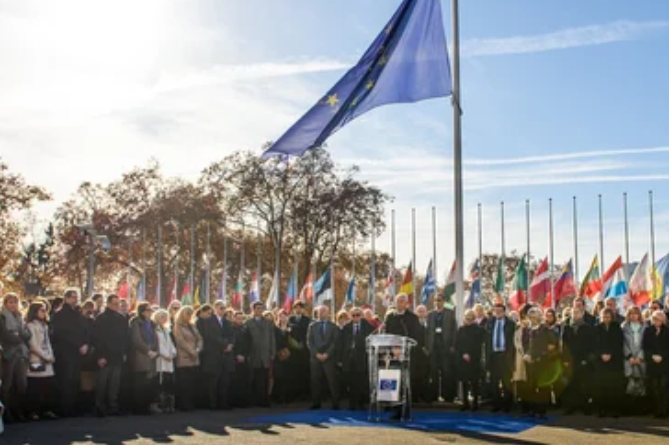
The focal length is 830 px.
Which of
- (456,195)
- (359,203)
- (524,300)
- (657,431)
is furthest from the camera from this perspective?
(359,203)

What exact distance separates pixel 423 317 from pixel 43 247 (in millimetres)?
39867

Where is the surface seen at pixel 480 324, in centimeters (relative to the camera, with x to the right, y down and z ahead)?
(279, 195, 1555)

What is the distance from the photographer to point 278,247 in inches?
1786

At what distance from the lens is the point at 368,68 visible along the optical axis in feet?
51.1

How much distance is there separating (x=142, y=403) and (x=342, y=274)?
38.1 meters

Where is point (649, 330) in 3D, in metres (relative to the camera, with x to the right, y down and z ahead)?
(5.41, 1.84, 13.75)

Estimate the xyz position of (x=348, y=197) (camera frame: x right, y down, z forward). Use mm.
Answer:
(820, -1421, 47673)

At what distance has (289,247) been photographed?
163 ft

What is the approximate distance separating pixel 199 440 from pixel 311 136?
6.12 metres

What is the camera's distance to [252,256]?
170ft

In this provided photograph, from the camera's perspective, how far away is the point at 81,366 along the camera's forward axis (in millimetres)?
14636

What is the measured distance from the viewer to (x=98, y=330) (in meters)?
14.7

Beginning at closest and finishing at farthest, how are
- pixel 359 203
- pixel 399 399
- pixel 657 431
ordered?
pixel 657 431
pixel 399 399
pixel 359 203

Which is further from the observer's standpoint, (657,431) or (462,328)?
(462,328)

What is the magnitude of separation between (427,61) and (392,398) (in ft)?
21.9

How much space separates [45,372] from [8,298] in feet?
4.44

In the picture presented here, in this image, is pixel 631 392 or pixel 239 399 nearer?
pixel 631 392

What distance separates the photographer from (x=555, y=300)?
107ft

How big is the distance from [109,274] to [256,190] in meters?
12.3

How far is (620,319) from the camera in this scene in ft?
49.0

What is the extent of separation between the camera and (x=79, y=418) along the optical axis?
14.2 metres

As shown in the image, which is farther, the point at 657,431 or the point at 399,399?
the point at 399,399
